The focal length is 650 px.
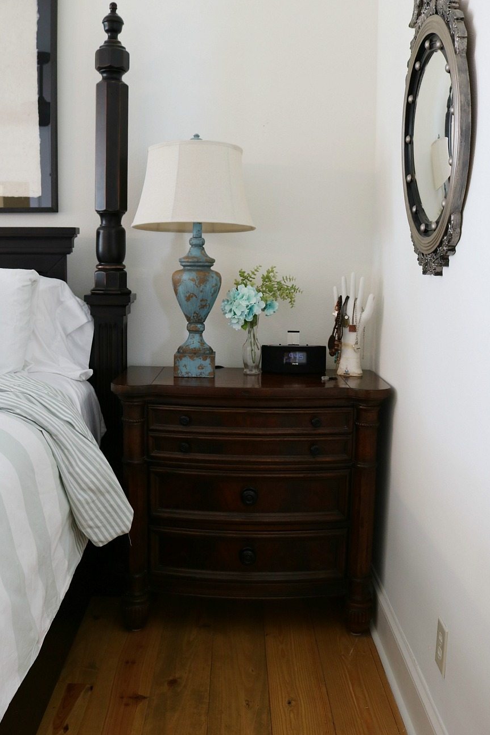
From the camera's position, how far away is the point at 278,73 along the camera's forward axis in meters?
2.30

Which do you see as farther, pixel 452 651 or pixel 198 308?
pixel 198 308

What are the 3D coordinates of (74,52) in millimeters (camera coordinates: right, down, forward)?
(-619, -1146, 2306)

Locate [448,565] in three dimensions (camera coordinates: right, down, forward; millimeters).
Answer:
(451, 438, 1452)

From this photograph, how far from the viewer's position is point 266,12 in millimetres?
2271

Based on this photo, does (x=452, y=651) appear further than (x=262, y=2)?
No

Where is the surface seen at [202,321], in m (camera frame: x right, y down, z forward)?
(-0.14, -0.15, 2.14)

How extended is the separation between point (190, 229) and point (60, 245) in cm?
47

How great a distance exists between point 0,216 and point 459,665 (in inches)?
81.5

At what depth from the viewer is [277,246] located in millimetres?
2368

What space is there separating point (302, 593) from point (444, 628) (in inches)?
26.9

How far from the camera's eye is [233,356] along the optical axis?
95.6 inches

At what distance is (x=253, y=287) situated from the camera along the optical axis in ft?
6.94

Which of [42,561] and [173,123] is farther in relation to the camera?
[173,123]

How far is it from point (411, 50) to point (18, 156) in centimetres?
142

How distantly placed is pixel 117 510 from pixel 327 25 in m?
1.81

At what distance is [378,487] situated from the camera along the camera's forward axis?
2207 millimetres

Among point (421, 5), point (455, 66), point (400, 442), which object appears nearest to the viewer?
point (455, 66)

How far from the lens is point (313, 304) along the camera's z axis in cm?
239

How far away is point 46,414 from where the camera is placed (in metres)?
1.65

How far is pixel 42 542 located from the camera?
1.38 meters

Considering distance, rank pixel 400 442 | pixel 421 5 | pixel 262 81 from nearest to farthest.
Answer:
1. pixel 421 5
2. pixel 400 442
3. pixel 262 81

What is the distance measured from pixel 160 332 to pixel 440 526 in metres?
1.28
